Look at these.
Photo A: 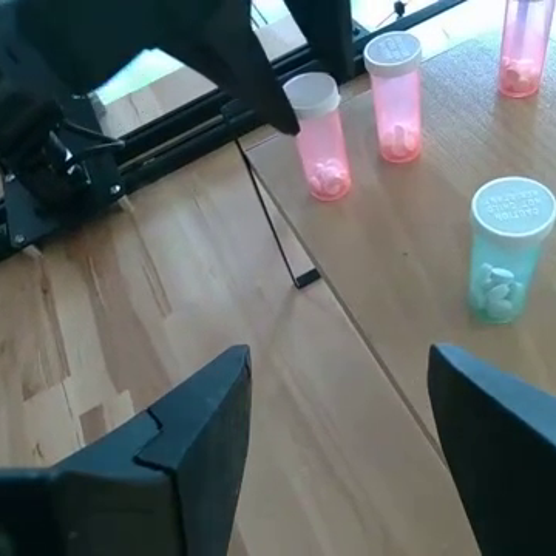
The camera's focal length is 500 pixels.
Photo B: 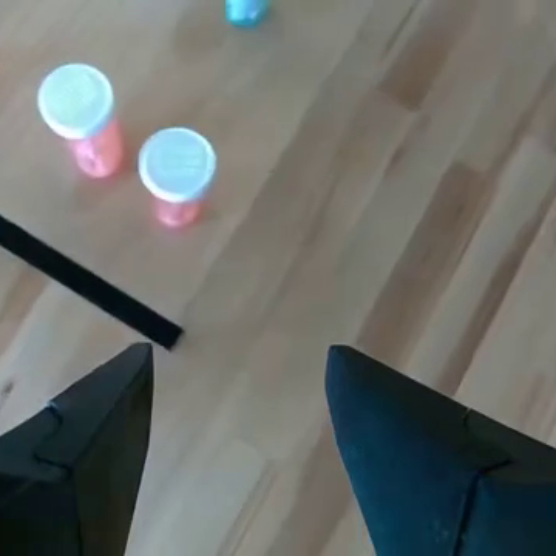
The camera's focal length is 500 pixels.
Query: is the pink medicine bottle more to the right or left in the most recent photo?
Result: left
